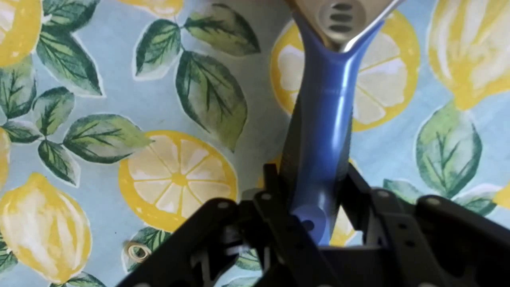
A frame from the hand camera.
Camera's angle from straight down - 18 degrees
